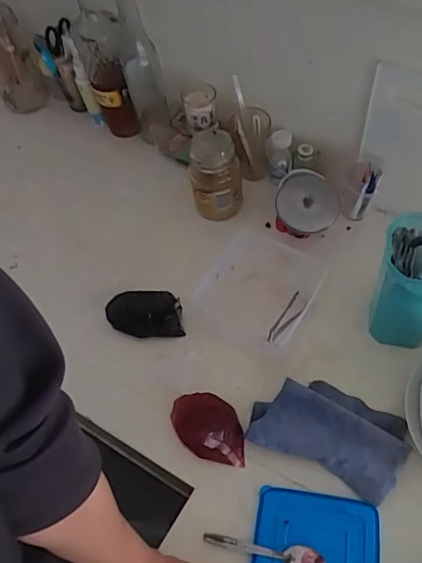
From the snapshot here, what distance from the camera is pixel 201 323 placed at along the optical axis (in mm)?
684

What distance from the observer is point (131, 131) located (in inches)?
35.92

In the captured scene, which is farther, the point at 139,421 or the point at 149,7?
the point at 149,7

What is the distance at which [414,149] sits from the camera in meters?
0.651

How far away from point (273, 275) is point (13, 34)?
0.691 metres

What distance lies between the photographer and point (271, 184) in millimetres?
824

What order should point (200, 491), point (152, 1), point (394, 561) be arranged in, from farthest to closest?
point (152, 1), point (200, 491), point (394, 561)

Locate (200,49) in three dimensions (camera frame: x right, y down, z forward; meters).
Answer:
(-0.015, -0.353, 0.754)

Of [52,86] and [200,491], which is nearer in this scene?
[200,491]

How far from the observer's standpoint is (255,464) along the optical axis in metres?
0.577

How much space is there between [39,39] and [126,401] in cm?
65.5

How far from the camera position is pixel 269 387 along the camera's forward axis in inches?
24.97

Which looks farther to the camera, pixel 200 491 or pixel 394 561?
pixel 200 491

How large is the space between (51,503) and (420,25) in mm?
596

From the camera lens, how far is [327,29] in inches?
24.27

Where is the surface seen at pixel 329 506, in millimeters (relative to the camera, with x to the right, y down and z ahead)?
(138, 262, 534)

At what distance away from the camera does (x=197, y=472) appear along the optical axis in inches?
23.03

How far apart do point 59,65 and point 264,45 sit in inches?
15.89

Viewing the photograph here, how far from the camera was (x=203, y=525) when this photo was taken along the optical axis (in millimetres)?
543

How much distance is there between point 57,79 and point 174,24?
0.292m

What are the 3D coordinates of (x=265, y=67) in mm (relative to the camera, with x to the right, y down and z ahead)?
(83, -321, 733)

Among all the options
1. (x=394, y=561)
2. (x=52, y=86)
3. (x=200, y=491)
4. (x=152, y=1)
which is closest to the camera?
(x=394, y=561)

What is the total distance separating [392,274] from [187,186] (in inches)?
17.33
